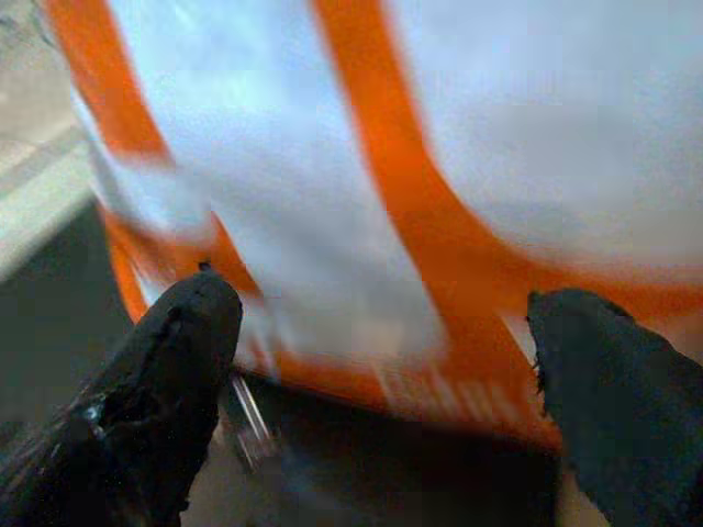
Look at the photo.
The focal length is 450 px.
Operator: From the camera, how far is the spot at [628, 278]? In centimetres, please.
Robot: 13.1 cm
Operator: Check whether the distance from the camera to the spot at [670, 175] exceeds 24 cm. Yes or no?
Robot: No
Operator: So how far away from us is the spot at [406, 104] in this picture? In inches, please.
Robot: 4.5 in
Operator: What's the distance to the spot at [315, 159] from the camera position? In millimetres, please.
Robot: 136 mm
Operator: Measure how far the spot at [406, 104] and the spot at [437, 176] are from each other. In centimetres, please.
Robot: 2.2 cm
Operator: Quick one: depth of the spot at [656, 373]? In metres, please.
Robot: 0.067 m
